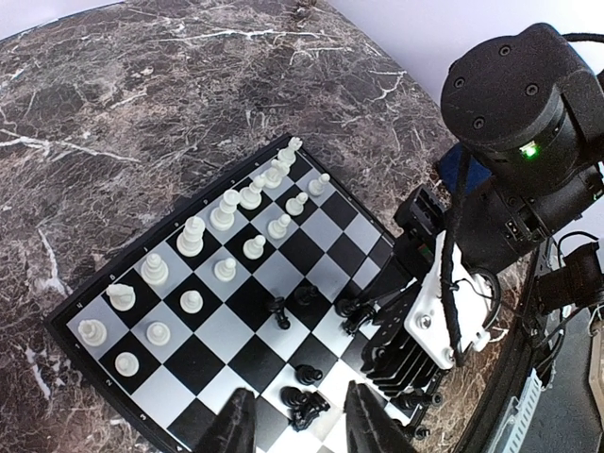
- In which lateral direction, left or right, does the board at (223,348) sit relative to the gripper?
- left
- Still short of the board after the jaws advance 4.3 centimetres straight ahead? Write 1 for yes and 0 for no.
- 1
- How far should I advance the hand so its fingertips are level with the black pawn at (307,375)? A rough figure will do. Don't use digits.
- nine centimetres
